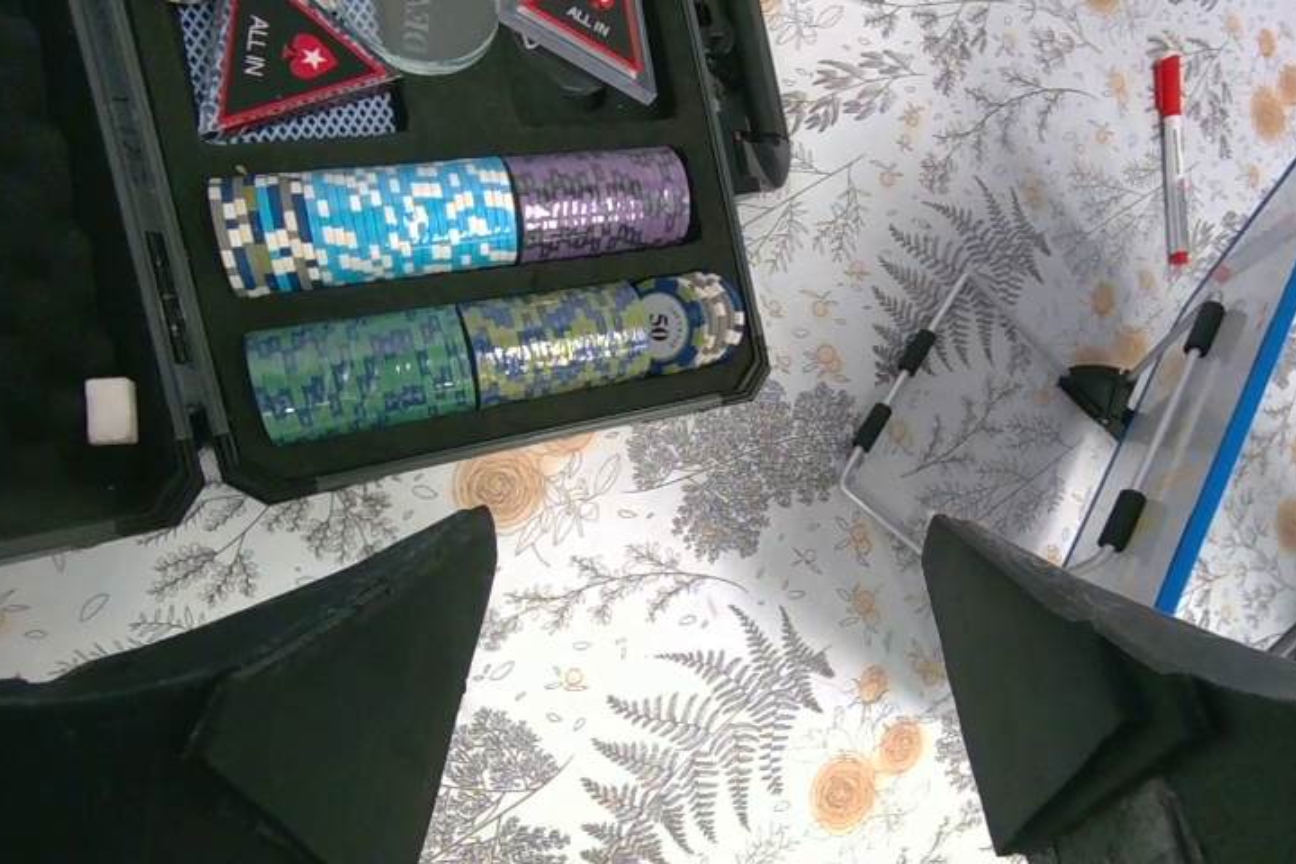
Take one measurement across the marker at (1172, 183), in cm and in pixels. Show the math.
True size: about 14.1 cm
Opposite edges: (1168, 55), (1176, 265)
Size in the image = sqrt((1176 - 1168)^2 + (265 - 55)^2) = 210 px
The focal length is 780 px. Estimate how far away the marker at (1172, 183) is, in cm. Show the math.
Distance = focal length * true size / size in the image = 780 * 14.1 / 210 = 52.4 cm
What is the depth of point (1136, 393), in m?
0.486
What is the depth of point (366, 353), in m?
0.258
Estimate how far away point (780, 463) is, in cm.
39.4
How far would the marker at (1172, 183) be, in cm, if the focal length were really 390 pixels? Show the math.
Distance = focal length * true size / size in the image = 390 * 14.1 / 210 = 26.2 cm
